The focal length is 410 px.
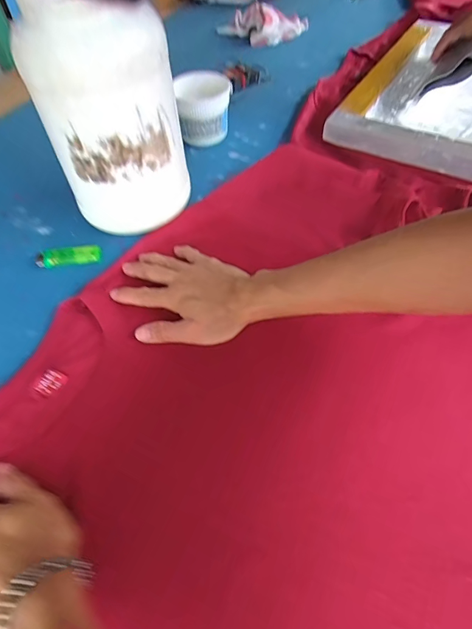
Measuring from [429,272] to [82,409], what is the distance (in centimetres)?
32.9

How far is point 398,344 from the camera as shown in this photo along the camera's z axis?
0.399 m

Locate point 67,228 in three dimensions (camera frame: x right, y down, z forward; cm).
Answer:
(-22.6, -11.5, 54.6)

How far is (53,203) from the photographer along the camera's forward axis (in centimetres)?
57.0

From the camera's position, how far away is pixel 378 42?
0.802 metres

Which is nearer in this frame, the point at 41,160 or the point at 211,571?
the point at 211,571

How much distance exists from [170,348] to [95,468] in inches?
5.16

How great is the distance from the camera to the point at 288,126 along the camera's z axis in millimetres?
683

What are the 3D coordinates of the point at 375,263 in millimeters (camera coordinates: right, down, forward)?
(110, -41, 323)

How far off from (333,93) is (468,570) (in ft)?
2.301

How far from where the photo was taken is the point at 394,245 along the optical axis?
312mm

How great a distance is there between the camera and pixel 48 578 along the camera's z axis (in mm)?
270

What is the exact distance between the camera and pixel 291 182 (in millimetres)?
555

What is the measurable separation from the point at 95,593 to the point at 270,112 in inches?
27.73

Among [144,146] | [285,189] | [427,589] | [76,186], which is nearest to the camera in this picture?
[427,589]

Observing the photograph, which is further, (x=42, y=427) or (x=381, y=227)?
(x=381, y=227)

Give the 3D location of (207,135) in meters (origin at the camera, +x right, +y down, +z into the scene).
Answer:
(-0.044, -0.276, 0.629)

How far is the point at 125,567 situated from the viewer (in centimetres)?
31.3

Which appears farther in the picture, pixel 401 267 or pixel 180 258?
pixel 180 258

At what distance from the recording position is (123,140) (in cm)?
43.0

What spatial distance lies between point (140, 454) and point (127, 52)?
1.187ft

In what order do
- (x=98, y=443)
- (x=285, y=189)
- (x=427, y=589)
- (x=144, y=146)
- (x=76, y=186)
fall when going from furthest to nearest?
(x=285, y=189)
(x=76, y=186)
(x=144, y=146)
(x=98, y=443)
(x=427, y=589)
